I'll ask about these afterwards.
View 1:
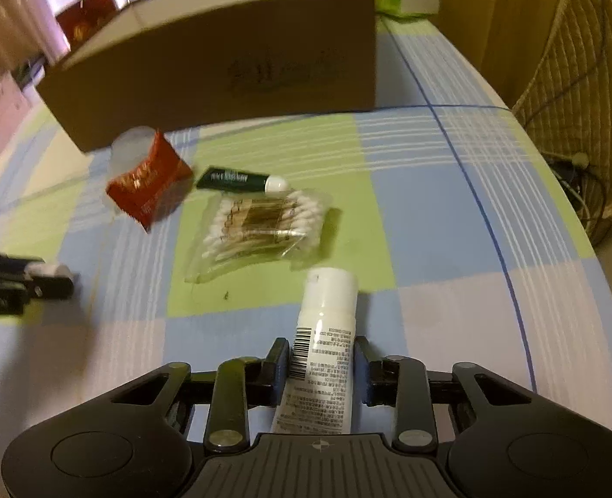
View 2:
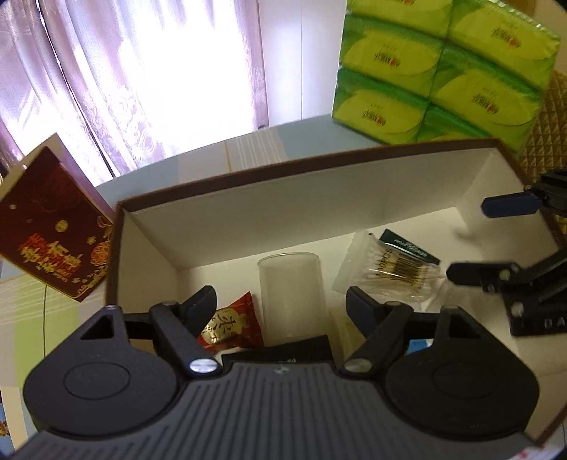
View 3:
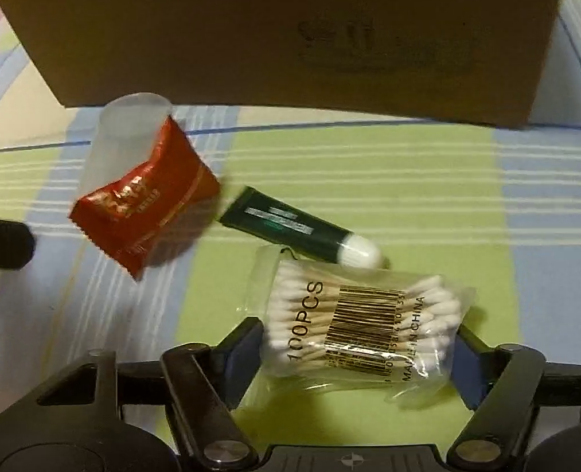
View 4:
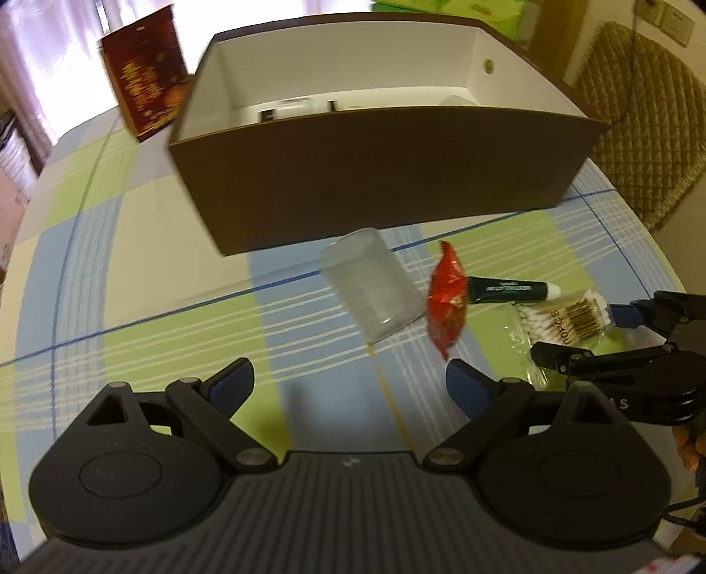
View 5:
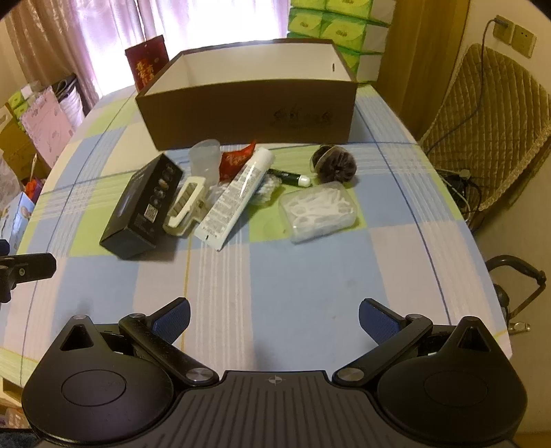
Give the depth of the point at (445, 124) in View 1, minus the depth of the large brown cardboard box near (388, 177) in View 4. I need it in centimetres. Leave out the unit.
3.5
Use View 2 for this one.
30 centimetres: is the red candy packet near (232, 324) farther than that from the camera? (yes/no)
no
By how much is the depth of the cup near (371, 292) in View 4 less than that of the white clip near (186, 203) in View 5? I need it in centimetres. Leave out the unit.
6.3
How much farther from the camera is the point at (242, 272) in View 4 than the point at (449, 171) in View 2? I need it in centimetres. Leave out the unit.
4.3
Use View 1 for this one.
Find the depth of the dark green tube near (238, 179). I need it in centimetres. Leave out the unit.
22.8
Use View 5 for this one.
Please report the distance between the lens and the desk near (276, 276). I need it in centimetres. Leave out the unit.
27.5
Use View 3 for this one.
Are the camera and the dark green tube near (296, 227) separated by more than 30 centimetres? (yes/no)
no
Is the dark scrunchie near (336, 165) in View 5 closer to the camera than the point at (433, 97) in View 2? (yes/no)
no
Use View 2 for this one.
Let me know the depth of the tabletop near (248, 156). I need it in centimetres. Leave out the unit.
32.7
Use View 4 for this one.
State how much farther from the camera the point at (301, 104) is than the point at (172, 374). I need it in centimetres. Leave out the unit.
3.9
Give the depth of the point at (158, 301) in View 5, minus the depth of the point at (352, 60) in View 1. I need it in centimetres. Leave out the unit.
4.5
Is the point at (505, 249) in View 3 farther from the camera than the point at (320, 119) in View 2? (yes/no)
no
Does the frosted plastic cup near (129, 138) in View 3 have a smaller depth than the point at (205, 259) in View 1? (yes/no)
no
